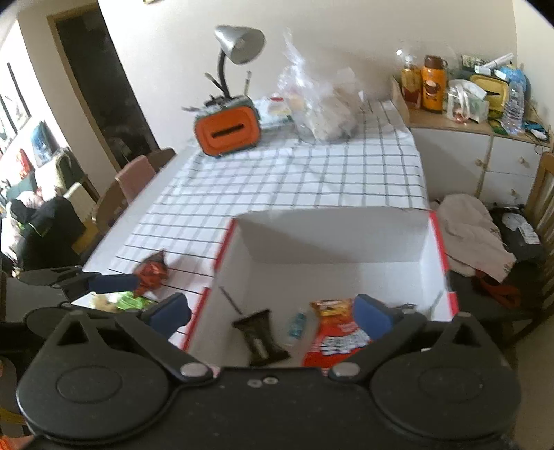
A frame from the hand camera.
<question>Which one is farther, camera-wise: pixel <272, 26> or pixel <299, 179>?</question>
<answer>pixel <272, 26></answer>
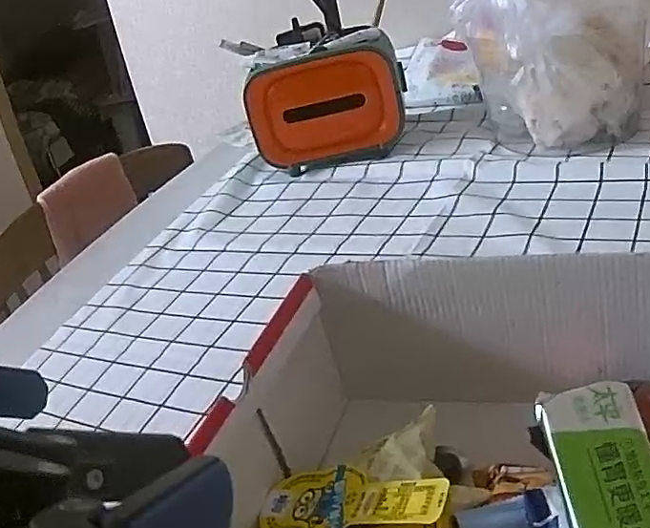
<question>Which one is farther, camera-wise: pixel <517, 102> or pixel <289, 350>?</question>
<answer>pixel <517, 102></answer>
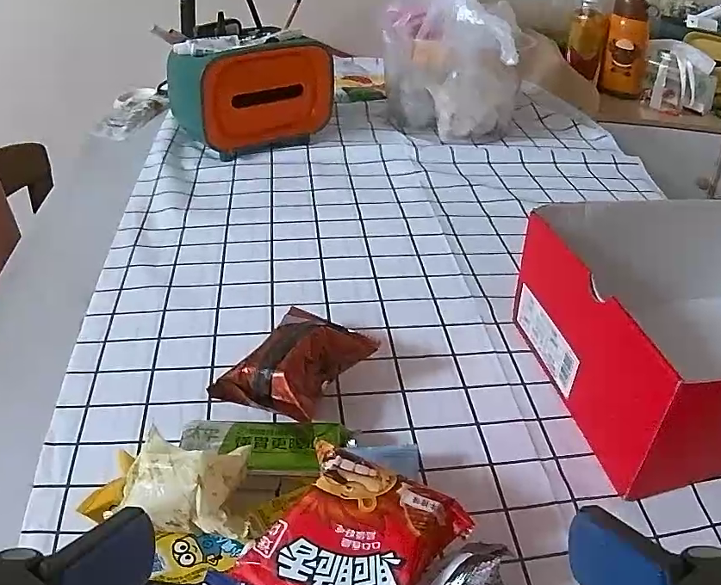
<question>Which one is farther, camera-wise: pixel <670, 111> or pixel <207, 376>?</question>
<answer>pixel <670, 111></answer>
